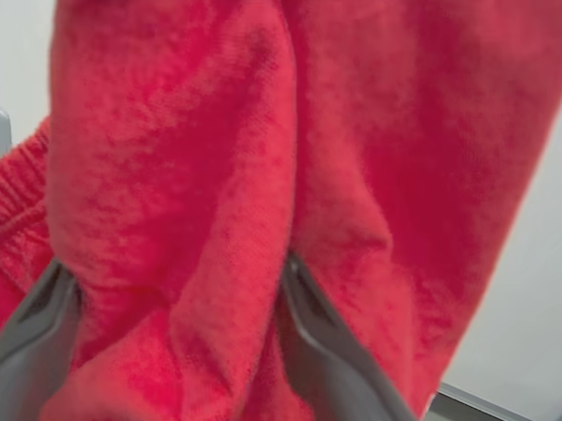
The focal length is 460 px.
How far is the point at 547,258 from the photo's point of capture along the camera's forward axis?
57.3 centimetres

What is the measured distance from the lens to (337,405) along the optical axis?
0.072 meters

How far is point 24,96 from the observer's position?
0.697 m

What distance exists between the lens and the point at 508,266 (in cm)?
58.7

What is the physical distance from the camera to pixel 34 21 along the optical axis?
2.077ft

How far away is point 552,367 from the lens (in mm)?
627

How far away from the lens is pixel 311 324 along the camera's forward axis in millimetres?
86

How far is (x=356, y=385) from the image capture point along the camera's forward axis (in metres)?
0.073

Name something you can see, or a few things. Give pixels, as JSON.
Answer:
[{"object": "hanging cloth", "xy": [232, 186]}]

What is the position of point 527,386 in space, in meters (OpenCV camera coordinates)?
(0.316, 0.230, 0.649)
